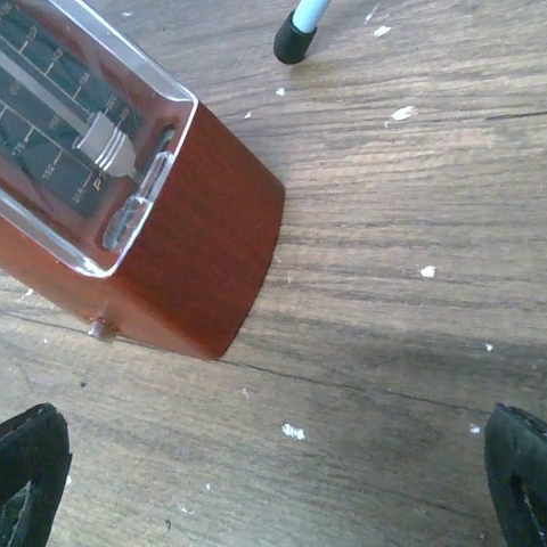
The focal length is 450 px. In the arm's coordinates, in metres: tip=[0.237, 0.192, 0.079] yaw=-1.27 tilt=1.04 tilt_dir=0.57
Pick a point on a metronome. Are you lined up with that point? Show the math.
Metronome: at (63, 156)
Going straight down, the gripper lands at: (359, 472)
Gap right in the picture: about -0.066 m
Gap up in the picture: about 0.087 m
Picture right, in the arm's axes = (cos(yaw), sin(yaw)) = (cos(-1.27), sin(-1.27)) = (0.296, -0.955)
Picture up, in the arm's axes = (-sin(yaw), cos(yaw)) = (0.955, 0.296)
Move = gap right * picture right + gap up * picture up = -0.066 * (0.296, -0.955) + 0.087 * (0.955, 0.296) = (0.064, 0.089) m
New position = tip + move = (0.237, 0.192) + (0.064, 0.089) = (0.301, 0.281) m
Length of the move = sqrt(0.064^2 + 0.089^2) = 0.110 m
Lined up (within 0.02 m)? 0.110 >= 0.02, so no
